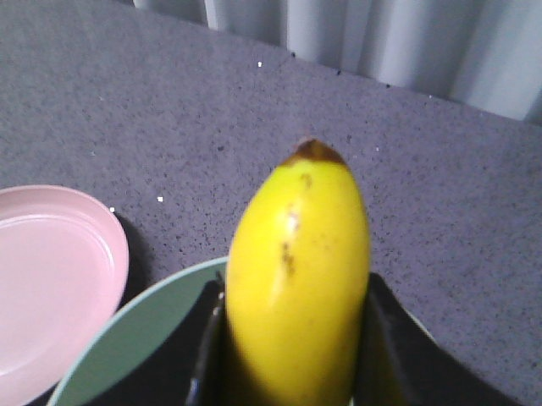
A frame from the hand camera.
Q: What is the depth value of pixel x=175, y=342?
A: I'd say 3.1 inches.
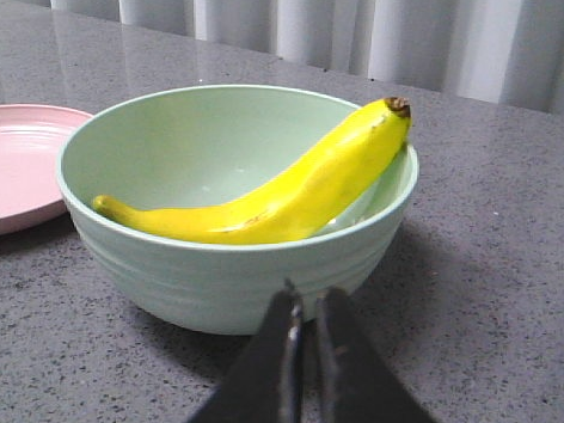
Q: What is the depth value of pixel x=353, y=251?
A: I'd say 10.6 inches.
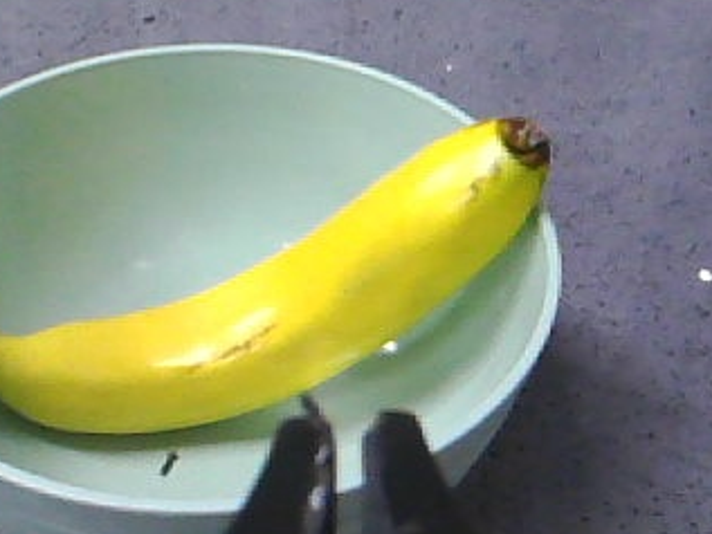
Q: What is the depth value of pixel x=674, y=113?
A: I'd say 21.4 inches.
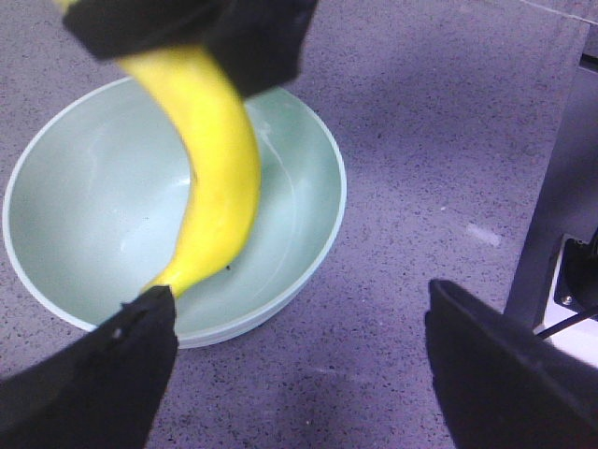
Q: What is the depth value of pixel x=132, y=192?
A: I'd say 13.5 inches.
